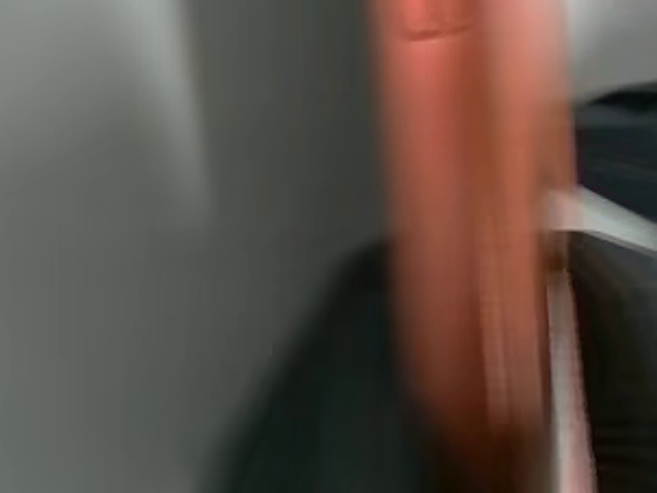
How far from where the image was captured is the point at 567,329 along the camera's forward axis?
0.09 m

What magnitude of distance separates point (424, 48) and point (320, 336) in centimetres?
2.5

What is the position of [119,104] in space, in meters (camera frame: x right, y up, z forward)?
(-0.019, 0.013, 0.079)

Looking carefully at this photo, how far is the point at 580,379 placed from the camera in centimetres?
8.0

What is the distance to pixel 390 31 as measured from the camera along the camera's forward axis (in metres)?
0.07

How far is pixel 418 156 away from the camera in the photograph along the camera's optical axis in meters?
0.07

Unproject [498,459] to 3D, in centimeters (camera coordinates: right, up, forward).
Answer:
(1.4, -1.7, 6.8)

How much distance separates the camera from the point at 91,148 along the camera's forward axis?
0.08m

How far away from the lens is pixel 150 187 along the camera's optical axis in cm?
8.1

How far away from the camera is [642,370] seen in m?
0.07

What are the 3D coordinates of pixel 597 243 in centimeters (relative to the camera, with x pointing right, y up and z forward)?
(2.8, 0.0, 8.7)

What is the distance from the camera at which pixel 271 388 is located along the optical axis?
6.7 cm

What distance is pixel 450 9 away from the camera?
2.50 inches
